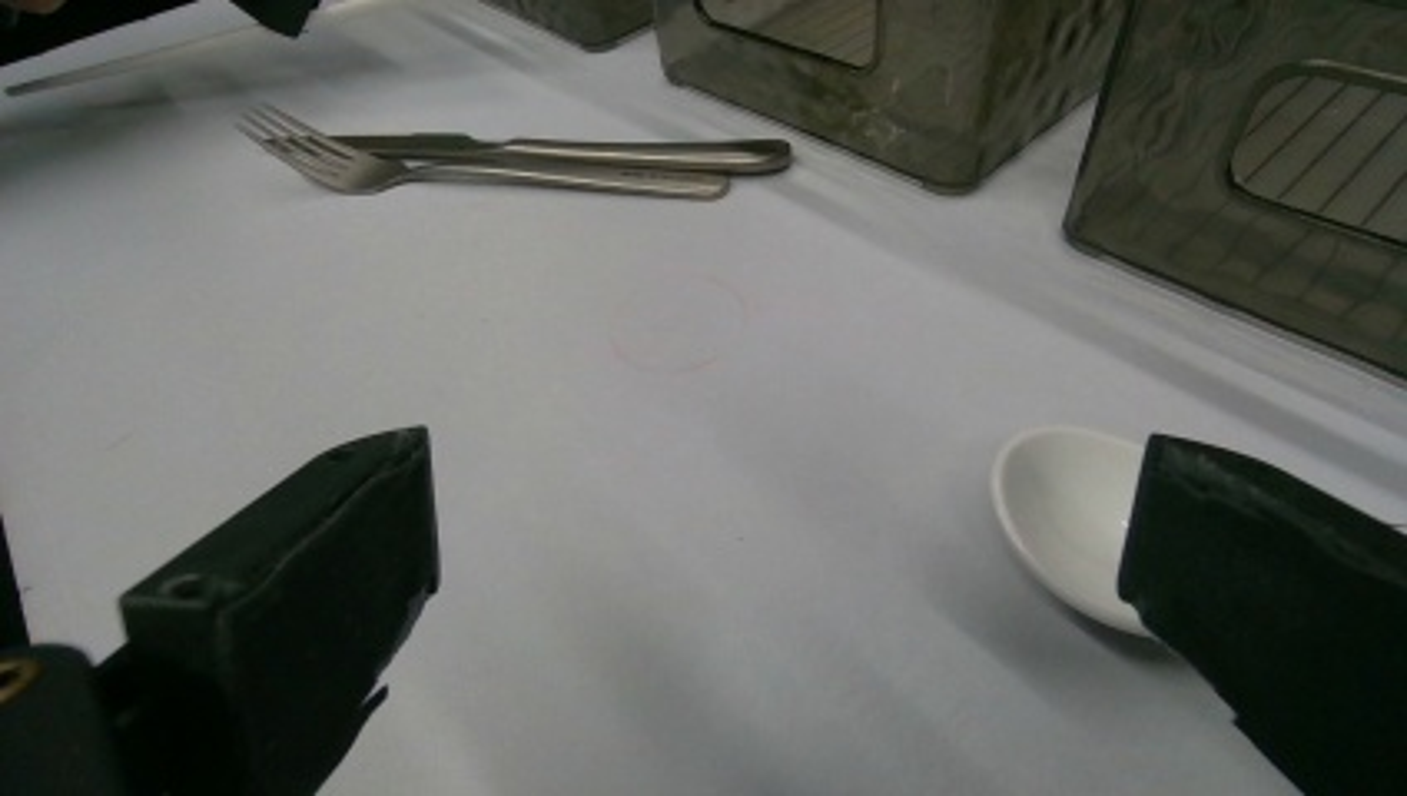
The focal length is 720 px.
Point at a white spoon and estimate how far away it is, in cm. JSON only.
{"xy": [1070, 522], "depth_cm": 14.5}
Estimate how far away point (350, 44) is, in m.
0.38
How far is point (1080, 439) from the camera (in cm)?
14.6
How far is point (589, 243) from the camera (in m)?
0.24
